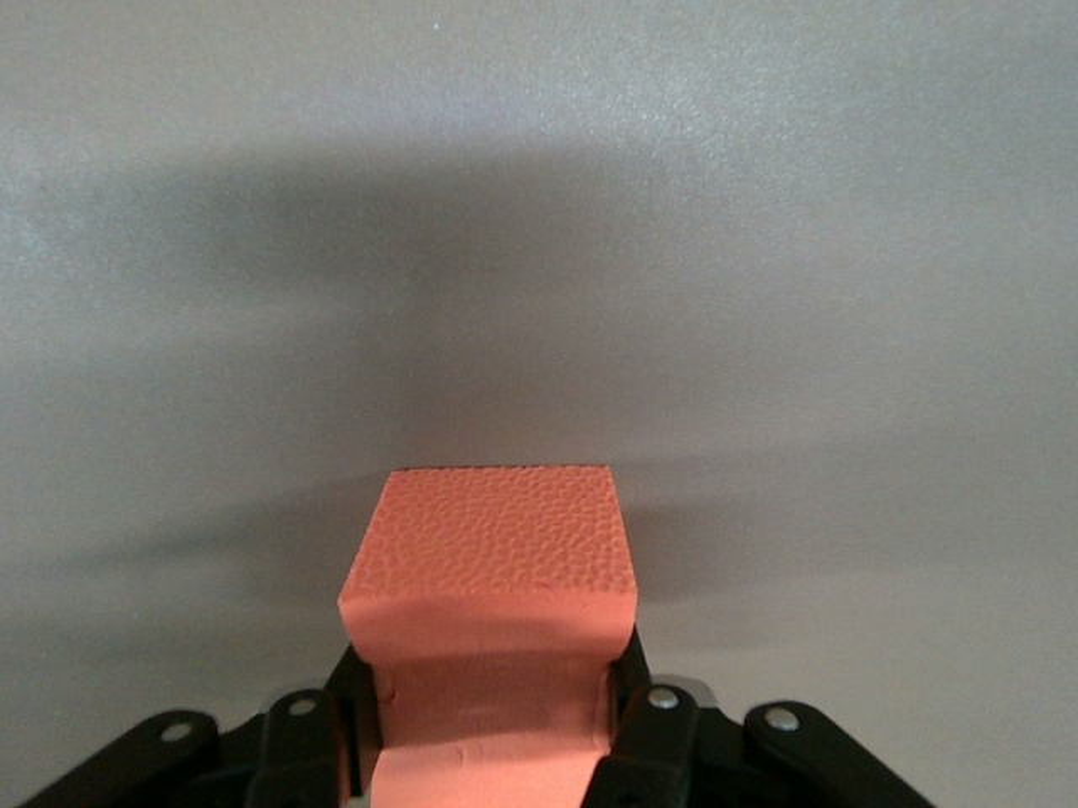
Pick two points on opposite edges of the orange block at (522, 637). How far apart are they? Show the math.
Actual size ≈ 5.6 cm
Edge pixels: (349, 637), (629, 637)
Apparent size = 629 - 349 = 280 px
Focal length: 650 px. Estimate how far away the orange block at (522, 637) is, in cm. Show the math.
Distance from the camera = focal length · actual size / apparent size = 650 · 5.6 / 280 = 13.0 cm
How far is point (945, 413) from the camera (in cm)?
17.9
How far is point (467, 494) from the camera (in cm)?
16.7
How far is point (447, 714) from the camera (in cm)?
13.8
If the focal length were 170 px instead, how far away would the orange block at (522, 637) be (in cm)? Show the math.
Distance from the camera = focal length · actual size / apparent size = 170 · 5.6 / 280 = 3.4 cm
